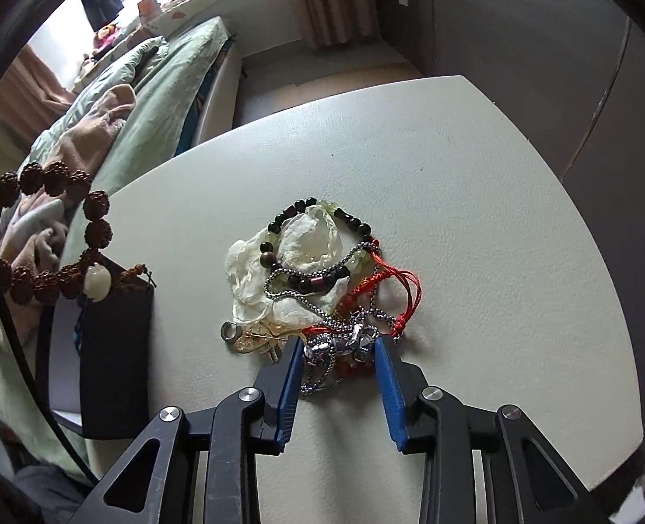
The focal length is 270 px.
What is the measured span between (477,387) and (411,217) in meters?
0.101

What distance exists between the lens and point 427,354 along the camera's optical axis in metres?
0.117

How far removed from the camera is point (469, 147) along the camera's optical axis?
0.529ft

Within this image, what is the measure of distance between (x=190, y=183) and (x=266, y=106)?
1.027 m

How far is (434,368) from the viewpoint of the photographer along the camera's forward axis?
0.114 m

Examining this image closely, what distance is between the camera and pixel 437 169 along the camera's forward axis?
0.160 m

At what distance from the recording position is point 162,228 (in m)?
0.201

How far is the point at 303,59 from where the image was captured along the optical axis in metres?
1.191

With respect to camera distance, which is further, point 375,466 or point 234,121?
point 234,121

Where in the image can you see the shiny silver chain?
[333,350]

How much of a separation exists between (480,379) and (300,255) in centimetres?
11.6

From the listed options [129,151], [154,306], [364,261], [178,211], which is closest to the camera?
[364,261]

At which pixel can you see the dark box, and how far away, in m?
[115, 360], 0.124 m

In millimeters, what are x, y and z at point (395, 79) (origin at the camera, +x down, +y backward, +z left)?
(-786, -933, -299)

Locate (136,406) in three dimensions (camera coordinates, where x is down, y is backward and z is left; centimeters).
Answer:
(9.3, -12.8, 12.6)

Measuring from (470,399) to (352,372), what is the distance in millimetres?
60

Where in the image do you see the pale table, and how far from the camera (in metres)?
[464,193], 0.148 metres

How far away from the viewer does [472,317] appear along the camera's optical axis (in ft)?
0.388

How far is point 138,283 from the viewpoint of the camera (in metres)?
0.161

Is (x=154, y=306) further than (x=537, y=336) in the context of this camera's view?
Yes
